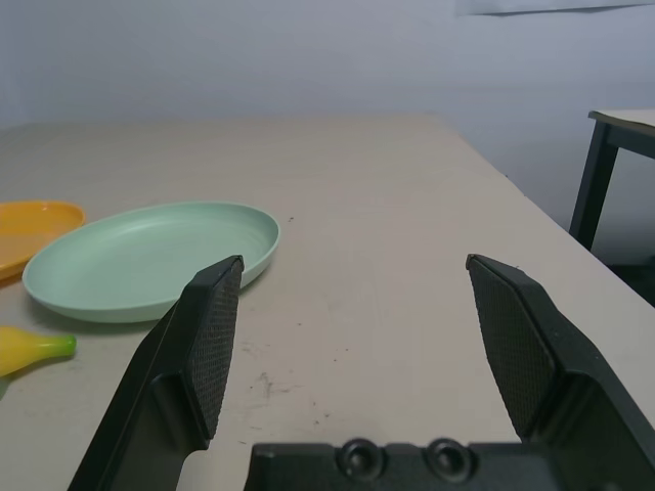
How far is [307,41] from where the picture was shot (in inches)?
33.87

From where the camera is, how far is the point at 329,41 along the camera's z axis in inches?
33.93

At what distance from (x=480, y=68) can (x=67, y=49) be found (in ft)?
2.961

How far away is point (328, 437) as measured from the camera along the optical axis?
192 mm

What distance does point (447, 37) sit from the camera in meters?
0.866

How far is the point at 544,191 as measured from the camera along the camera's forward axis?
1.021 meters

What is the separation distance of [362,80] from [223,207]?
62.1 cm

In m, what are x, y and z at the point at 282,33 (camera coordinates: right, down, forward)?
(-0.083, -0.451, 0.852)

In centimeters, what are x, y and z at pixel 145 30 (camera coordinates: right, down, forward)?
(-37.2, -45.4, 84.1)

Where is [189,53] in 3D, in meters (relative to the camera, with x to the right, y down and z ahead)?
(-0.285, -0.414, 0.864)

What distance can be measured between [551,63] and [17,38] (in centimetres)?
115.8

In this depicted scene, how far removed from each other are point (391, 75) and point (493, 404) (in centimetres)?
83.2

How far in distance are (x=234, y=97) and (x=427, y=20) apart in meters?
0.448

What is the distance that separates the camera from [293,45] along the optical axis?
862mm

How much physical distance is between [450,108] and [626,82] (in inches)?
15.70

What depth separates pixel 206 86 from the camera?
89.3 centimetres

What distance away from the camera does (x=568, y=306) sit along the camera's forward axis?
0.284 m

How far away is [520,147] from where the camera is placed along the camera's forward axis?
973mm
